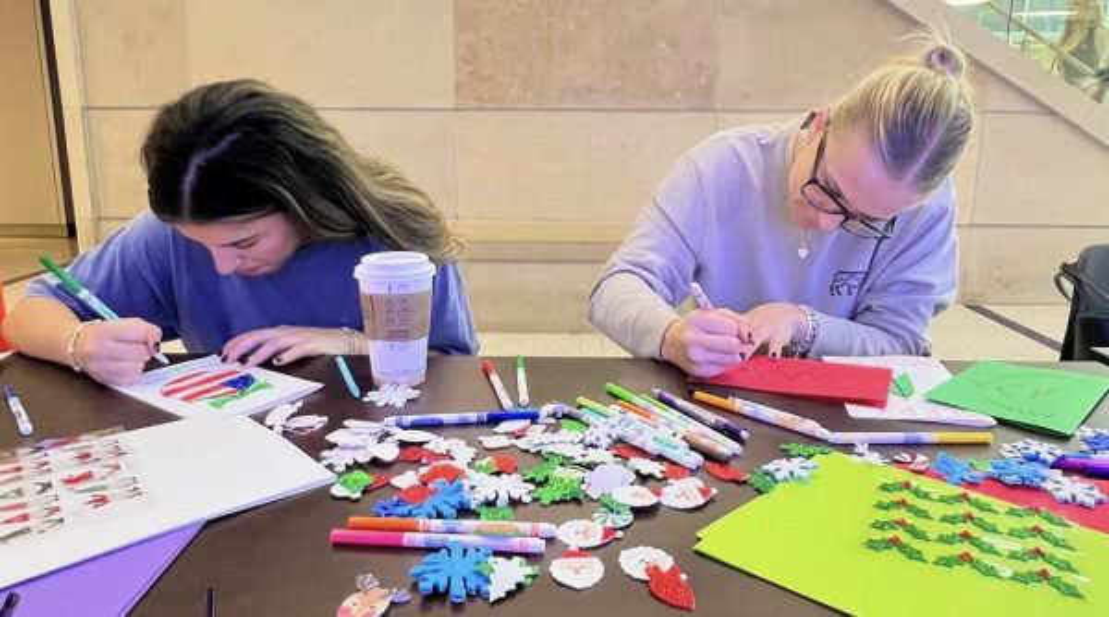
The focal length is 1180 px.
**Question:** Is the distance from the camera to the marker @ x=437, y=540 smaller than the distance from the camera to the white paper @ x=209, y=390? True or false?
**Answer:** True

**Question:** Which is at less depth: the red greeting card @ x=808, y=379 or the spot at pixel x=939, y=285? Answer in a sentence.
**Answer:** Pretty sure it's the red greeting card @ x=808, y=379.

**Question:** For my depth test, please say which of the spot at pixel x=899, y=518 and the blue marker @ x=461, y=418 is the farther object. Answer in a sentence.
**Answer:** The blue marker @ x=461, y=418 is the more distant one.

